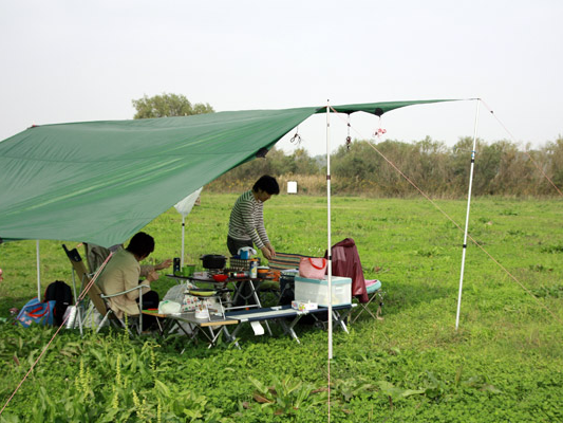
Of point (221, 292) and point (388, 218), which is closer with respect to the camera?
point (221, 292)

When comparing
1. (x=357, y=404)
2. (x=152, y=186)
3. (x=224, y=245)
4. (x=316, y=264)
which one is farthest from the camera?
(x=224, y=245)

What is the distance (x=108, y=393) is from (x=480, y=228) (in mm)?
10624

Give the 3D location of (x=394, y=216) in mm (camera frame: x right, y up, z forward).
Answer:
(3076, -129, 15325)

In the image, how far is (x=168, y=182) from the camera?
4.45 metres

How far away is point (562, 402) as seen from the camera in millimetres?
3827

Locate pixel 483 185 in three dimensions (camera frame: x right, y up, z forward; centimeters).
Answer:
(853, 109, 2376)

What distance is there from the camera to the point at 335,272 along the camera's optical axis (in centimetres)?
559

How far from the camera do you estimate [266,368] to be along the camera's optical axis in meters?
4.38

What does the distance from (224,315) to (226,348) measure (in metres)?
0.28

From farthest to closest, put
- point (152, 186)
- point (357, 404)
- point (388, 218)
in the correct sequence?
point (388, 218) > point (152, 186) > point (357, 404)

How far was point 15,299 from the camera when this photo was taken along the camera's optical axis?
654cm

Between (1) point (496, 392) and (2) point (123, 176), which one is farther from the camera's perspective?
(2) point (123, 176)

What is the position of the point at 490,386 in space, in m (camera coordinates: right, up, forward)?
(1.50, -1.26, 4.04)

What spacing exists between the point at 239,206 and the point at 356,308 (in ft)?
5.58

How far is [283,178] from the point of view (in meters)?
26.8

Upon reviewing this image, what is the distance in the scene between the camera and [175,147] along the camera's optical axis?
5.19 meters

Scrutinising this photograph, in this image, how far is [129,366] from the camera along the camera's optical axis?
4.24 metres

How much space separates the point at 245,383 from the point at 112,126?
13.2 ft

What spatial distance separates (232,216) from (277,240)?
4.74 meters

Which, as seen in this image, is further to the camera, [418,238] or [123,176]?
[418,238]

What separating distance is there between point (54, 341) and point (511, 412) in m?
3.61

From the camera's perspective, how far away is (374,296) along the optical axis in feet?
19.4
